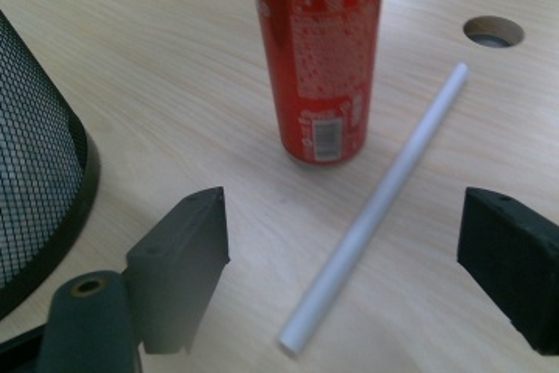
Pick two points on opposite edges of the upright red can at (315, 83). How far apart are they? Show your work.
True size ~ 5.4 cm
Endpoints: (270, 83), (371, 83)
Apparent size = 371 - 270 = 101 px
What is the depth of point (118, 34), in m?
0.319
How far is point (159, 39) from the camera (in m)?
0.311
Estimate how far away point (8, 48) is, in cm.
16.0
